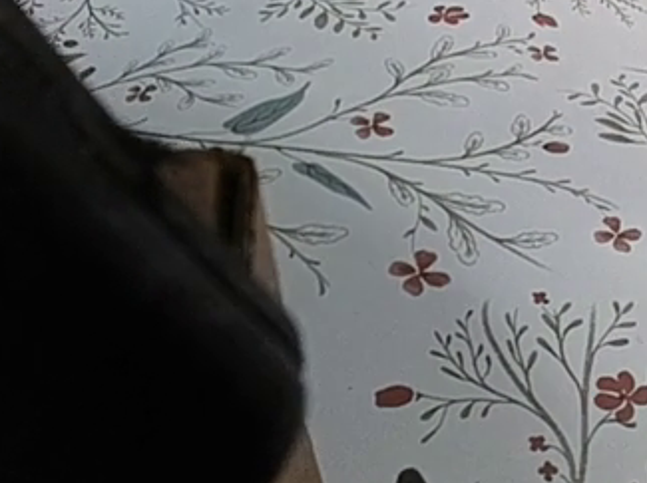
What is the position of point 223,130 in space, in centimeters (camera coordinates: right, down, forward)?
(-3.2, -3.6, 21.6)

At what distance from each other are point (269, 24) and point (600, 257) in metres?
0.165

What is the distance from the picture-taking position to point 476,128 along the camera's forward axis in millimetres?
206

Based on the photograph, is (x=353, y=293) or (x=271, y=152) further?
(x=271, y=152)

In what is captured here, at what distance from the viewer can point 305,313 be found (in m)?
0.163

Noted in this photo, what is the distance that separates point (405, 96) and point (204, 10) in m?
0.110

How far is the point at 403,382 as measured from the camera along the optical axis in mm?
147

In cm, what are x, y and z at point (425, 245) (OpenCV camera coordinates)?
(2.6, 0.1, 17.4)

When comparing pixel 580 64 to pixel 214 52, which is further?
pixel 214 52

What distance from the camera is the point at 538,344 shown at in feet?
0.489

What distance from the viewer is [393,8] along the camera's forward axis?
266mm

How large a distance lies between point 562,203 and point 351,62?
0.320 ft

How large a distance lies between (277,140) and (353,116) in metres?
0.026

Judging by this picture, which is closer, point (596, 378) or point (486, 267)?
point (596, 378)

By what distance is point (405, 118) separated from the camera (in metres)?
0.212

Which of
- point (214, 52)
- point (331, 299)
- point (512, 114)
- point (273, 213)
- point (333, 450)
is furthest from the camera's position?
point (214, 52)

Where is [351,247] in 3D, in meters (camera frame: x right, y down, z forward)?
(0.007, 0.002, 0.176)

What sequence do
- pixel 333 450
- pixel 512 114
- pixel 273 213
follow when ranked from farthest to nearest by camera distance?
pixel 512 114 → pixel 273 213 → pixel 333 450

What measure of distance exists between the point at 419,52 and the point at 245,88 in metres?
0.065

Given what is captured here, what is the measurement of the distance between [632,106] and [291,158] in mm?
114

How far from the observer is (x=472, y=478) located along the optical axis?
12.9 cm

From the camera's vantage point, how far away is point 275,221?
0.185m

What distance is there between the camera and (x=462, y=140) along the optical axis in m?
0.203
